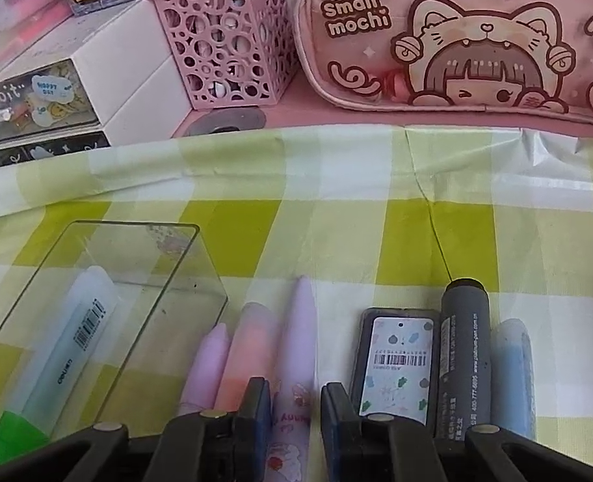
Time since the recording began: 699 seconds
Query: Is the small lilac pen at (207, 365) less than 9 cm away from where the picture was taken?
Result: No
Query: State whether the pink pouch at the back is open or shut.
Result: The pink pouch looks shut.
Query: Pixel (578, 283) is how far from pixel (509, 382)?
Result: 7 cm
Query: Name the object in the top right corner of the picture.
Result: A pink pouch with a cartoon girl
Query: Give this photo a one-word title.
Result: Stationery
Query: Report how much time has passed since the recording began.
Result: 699 seconds have passed since the recording began.
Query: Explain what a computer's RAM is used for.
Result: RAM temporarily holds the data and programs that the computer is currently using.
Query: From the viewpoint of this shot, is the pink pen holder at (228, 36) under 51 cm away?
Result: Yes
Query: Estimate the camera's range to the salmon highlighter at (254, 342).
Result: 17 cm
